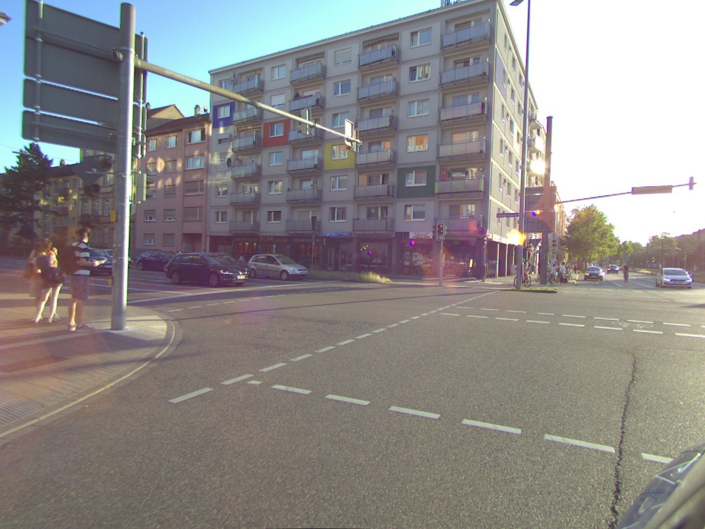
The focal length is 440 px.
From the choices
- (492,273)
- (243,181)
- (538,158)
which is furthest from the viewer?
(538,158)

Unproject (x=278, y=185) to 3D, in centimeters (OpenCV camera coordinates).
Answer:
(-749, -768, 4383)

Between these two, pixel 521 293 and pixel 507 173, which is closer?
pixel 521 293

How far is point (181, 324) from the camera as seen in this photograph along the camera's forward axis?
9491 millimetres

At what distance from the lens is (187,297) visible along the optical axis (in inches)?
582

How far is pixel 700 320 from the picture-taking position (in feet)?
36.7

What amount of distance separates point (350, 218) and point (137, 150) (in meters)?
31.0

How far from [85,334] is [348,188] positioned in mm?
33181

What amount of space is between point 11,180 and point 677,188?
72.9 meters

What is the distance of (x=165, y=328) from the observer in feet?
28.6

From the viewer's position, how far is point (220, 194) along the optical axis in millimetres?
47217

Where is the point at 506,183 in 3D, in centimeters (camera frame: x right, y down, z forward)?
(1325, -678, 3899)

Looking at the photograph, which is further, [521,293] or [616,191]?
[616,191]

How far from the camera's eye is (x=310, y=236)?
4182cm

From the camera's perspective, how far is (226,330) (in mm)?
8725

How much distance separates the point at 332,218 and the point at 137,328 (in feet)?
108

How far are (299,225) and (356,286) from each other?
71.0 ft

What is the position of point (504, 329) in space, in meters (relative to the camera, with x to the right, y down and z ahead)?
(3.11, 1.27, 9.29)

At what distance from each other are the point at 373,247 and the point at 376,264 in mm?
6128

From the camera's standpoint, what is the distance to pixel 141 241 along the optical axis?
53.8m

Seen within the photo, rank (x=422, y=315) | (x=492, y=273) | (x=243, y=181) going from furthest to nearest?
(x=243, y=181) > (x=492, y=273) > (x=422, y=315)

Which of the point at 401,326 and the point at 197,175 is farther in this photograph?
the point at 197,175

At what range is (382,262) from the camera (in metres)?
41.7
